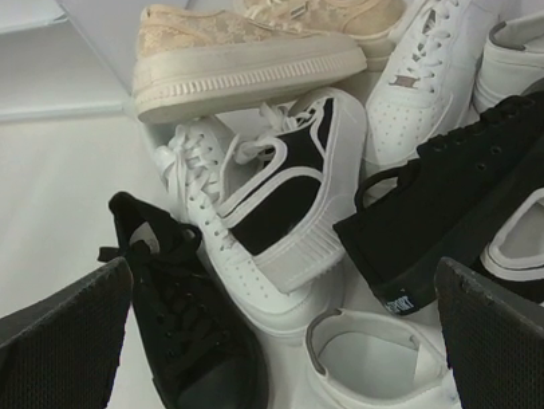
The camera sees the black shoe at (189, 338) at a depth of 41.8 cm.
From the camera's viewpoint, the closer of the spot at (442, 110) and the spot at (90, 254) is the spot at (442, 110).
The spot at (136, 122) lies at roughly 66.3 cm from the camera.
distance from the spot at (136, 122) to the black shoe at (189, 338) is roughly 34.0 cm
